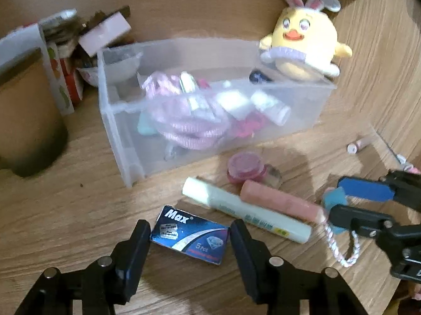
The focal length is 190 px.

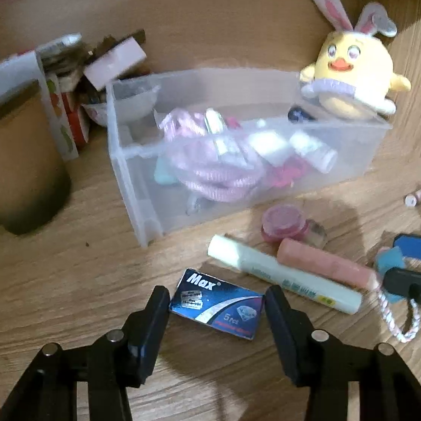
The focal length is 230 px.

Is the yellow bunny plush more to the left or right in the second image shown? Right
